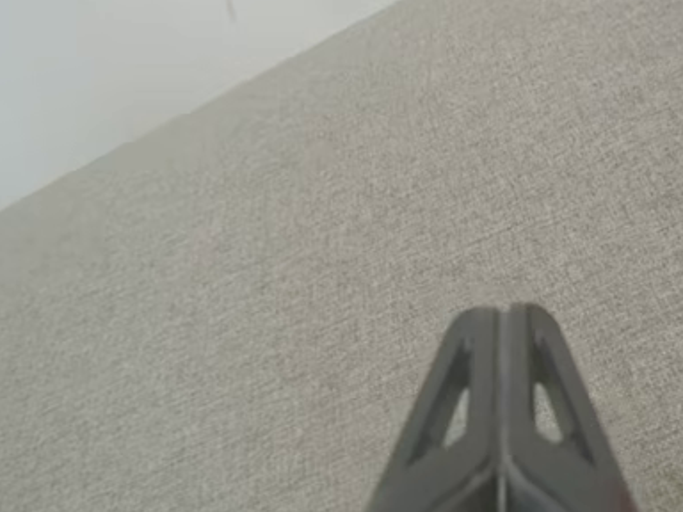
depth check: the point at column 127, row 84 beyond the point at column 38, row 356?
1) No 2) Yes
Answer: 2
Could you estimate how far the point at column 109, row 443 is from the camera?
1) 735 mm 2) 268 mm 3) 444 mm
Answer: 2
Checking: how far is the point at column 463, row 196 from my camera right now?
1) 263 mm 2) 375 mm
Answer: 1
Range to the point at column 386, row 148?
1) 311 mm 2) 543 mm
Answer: 1
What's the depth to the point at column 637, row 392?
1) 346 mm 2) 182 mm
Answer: 2
